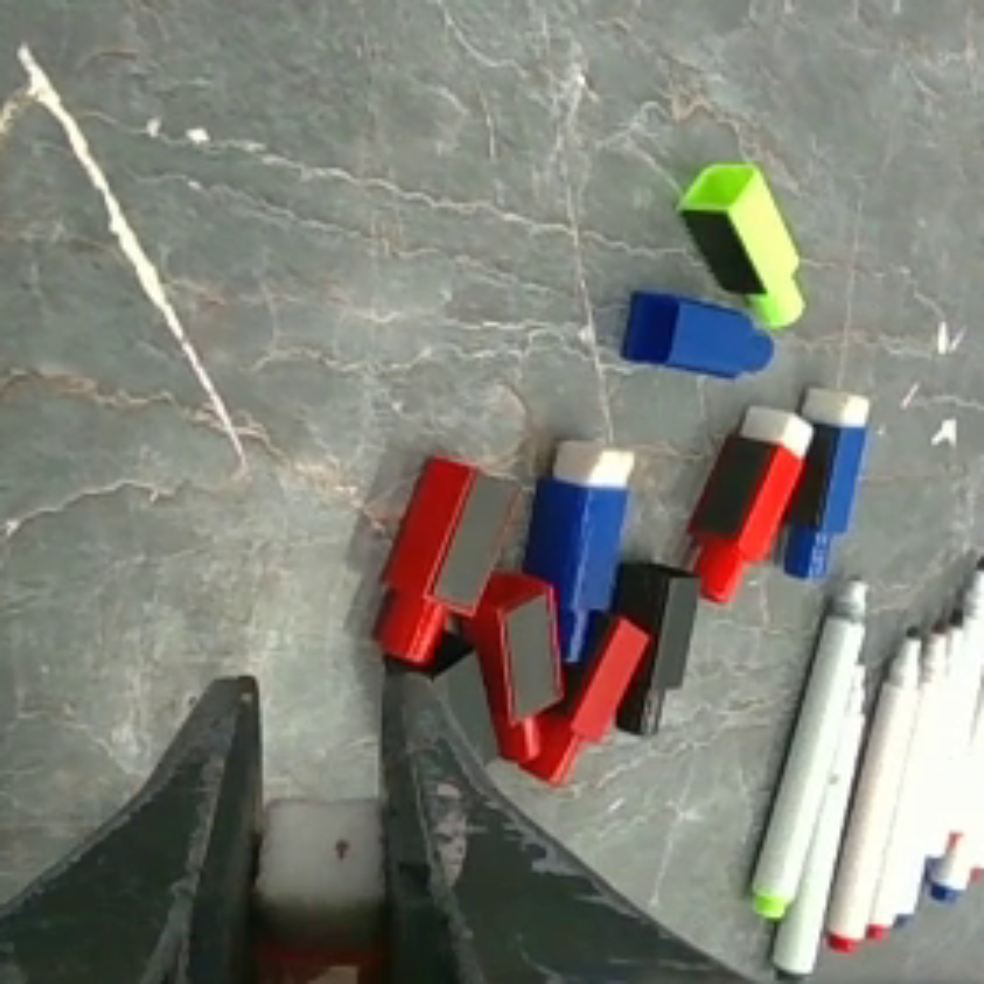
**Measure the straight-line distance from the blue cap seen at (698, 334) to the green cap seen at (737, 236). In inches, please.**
~0.8 inches

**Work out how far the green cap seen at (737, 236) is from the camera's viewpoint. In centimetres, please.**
~25.2 centimetres

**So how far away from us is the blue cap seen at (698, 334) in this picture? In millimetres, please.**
~250 millimetres

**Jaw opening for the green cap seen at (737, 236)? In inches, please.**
~0.6 inches

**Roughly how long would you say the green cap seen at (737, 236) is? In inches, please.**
~1.4 inches

